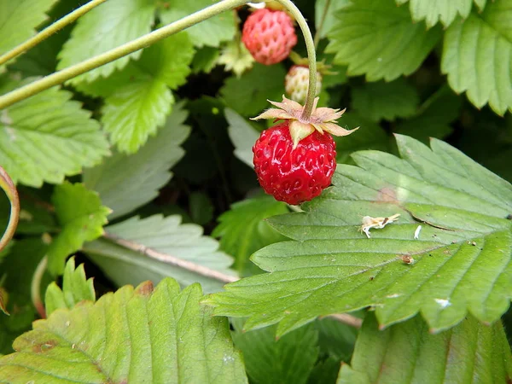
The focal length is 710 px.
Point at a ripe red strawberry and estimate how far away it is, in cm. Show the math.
Pixel: (297, 151)
Edges: (280, 200), (316, 98)
Apparent size = √((316 − 280)² + (200 − 98)²) = 108 px
Real size ≈ 1.6 cm
Depth = focal length × real size ÷ apparent size = 710 × 1.6 ÷ 108 = 10.5 cm
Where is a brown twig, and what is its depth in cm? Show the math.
Pixel: (204, 270)
Edges: (104, 235), (360, 324)
Apparent size = √((360 − 104)² + (324 − 235)²) = 271 px
Real size ≈ 4.7 cm
Depth = focal length × real size ÷ apparent size = 710 × 4.7 ÷ 271 = 12.3 cm
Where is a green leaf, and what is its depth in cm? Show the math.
Pixel: (160, 242)
Edges: (84, 246), (231, 259)
Apparent size = √((231 − 84)² + (259 − 246)²) = 148 px
Real size ≈ 2.7 cm
Depth = focal length × real size ÷ apparent size = 710 × 2.7 ÷ 148 = 13.0 cm
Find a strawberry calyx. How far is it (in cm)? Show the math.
Pixel: (305, 123)
Edges: (253, 118), (357, 128)
Apparent size = √((357 − 253)² + (128 − 118)²) = 104 px
Real size ≈ 1.5 cm
Depth = focal length × real size ÷ apparent size = 710 × 1.5 ÷ 104 = 10.2 cm
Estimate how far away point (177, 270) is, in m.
0.126
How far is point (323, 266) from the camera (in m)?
0.099
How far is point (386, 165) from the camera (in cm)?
10.8
